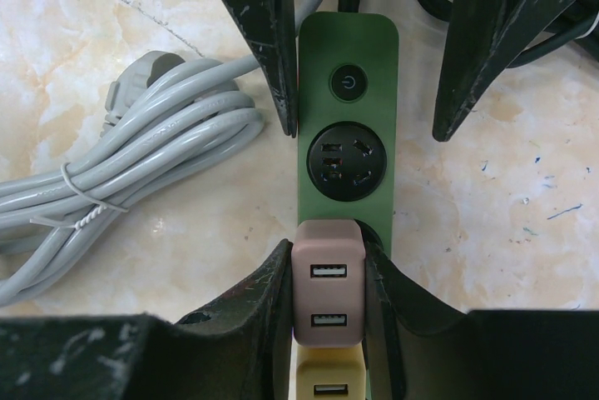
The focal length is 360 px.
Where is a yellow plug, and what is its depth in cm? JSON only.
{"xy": [329, 367], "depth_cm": 12.8}
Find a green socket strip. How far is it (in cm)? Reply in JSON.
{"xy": [349, 41], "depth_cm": 15.5}
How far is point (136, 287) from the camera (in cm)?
19.7
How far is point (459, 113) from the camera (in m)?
0.142
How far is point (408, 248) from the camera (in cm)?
21.4
